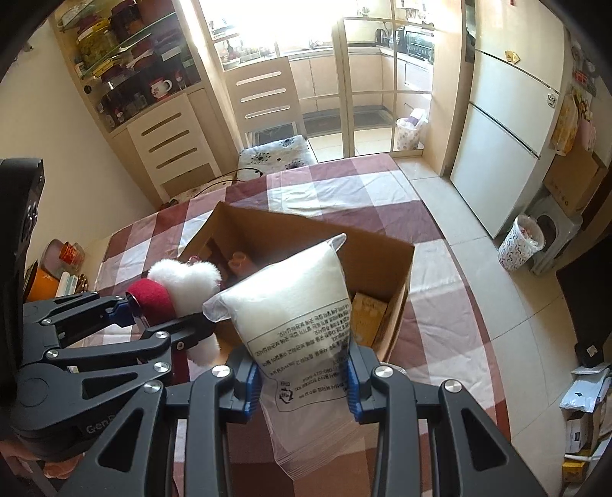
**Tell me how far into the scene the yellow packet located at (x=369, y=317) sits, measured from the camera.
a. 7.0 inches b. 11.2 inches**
b

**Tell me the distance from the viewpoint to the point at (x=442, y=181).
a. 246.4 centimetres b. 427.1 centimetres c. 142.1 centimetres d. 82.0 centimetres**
c

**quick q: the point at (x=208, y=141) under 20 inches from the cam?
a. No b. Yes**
a

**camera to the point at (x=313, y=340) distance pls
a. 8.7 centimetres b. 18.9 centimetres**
a

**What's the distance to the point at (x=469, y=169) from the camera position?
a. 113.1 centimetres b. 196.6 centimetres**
a

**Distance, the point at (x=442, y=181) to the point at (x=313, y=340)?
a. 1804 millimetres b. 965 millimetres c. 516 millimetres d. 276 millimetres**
a

